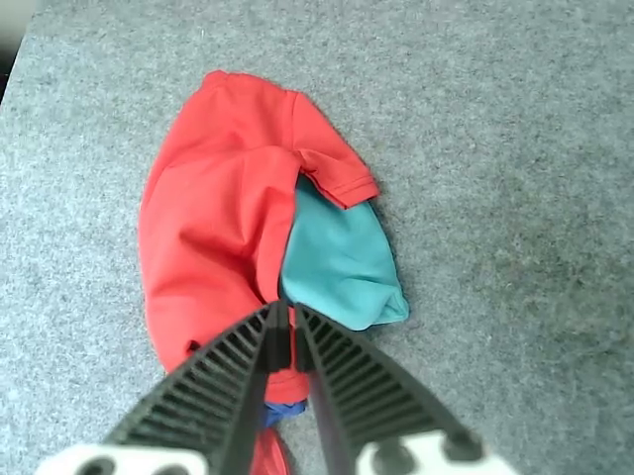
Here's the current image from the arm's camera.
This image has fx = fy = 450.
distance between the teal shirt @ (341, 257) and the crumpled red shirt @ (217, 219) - 8.4 cm
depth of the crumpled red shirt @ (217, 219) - 26.6 cm
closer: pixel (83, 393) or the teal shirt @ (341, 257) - The teal shirt @ (341, 257)
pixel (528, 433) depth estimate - 28.1 cm
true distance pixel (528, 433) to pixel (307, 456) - 14.3 cm
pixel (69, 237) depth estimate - 38.5 cm
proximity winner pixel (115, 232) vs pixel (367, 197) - Pixel (367, 197)
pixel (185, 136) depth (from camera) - 35.9 cm
